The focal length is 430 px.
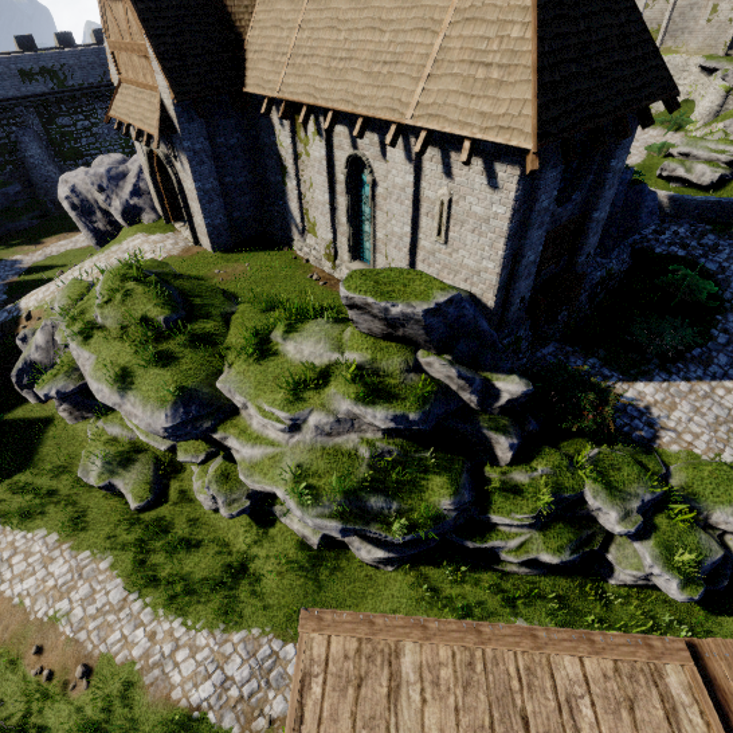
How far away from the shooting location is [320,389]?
35.6 ft

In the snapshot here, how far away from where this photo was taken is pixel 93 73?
3314cm

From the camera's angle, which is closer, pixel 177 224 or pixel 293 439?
pixel 293 439

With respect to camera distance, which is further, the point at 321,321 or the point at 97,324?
the point at 97,324

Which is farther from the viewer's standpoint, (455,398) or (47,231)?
(47,231)

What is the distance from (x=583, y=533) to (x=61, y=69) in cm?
4540

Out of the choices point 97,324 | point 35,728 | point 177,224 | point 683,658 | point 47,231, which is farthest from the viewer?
point 47,231

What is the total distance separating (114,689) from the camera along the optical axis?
10.5m

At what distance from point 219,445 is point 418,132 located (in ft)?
35.2

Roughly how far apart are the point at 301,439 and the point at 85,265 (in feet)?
52.5

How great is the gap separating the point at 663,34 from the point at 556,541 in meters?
44.6

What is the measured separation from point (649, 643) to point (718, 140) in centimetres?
3079

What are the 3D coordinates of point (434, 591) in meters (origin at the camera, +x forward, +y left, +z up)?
(11.89, -1.77, -5.98)

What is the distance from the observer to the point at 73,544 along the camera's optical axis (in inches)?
506

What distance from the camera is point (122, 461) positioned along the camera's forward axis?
14.2m

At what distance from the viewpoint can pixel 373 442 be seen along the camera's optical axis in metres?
10.9

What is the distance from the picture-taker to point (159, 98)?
47.8 ft

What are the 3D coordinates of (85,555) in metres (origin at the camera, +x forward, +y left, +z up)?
(12.60, 8.35, -5.56)

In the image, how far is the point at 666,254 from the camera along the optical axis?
1763 centimetres

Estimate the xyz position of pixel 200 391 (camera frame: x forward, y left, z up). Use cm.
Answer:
(1161, 457, -66)

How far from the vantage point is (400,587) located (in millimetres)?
11956

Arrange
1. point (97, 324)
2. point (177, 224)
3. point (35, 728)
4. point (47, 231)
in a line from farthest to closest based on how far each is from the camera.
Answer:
point (47, 231), point (177, 224), point (97, 324), point (35, 728)

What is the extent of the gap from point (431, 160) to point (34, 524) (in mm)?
16180
